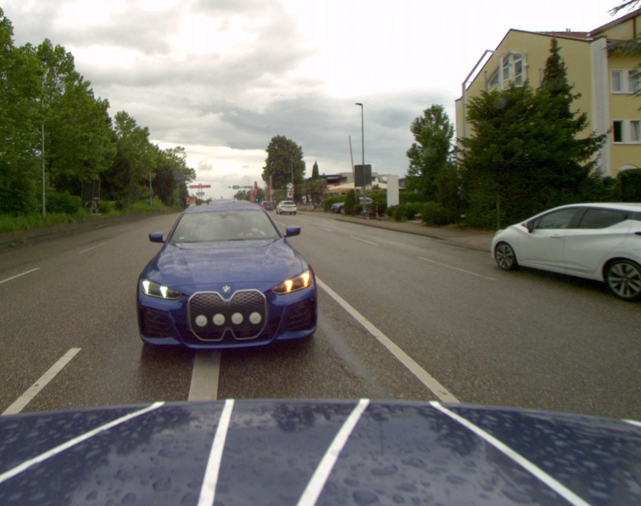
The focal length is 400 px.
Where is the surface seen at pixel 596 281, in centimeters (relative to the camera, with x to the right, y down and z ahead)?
(411, 36, 749)

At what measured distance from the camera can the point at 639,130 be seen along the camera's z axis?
2947 cm

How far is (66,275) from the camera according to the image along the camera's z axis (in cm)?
848

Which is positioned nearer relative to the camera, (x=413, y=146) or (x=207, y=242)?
(x=207, y=242)

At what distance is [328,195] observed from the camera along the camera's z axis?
5323 centimetres

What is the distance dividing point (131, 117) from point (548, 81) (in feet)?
120

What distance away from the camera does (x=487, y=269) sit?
1057cm

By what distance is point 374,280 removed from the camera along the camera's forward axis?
8.47 m

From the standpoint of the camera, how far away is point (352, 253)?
12.2m

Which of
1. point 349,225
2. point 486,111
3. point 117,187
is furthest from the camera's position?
point 117,187

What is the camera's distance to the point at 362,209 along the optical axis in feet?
107

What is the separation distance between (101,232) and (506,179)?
66.2 ft

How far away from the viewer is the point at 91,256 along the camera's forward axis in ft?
37.6

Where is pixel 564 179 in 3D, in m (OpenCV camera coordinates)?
(9.01, -2.98, 17.66)

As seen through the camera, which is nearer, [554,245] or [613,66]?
[554,245]

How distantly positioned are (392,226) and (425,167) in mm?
25152

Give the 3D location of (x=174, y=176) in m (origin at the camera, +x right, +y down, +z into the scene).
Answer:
(-24.76, -12.71, 62.56)

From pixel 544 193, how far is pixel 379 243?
23.2ft

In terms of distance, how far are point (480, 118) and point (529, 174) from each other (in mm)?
2791

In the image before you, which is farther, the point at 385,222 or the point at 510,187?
the point at 385,222

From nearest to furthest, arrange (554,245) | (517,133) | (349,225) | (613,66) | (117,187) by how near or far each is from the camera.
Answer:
(554,245) → (517,133) → (349,225) → (613,66) → (117,187)

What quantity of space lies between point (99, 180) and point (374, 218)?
19.9 metres

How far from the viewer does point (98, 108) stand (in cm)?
2232
